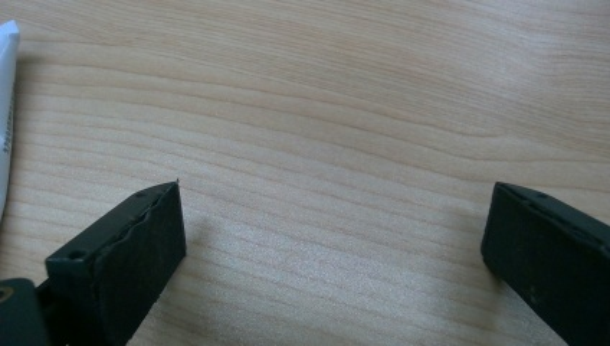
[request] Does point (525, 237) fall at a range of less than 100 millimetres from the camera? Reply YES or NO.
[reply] YES
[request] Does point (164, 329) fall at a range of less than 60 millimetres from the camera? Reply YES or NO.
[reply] NO
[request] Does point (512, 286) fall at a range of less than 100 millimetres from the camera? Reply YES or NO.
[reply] YES
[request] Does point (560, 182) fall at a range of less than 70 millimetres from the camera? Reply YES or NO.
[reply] NO
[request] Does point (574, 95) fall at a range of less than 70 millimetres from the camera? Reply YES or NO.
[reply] NO
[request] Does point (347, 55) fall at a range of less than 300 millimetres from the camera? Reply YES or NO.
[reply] YES
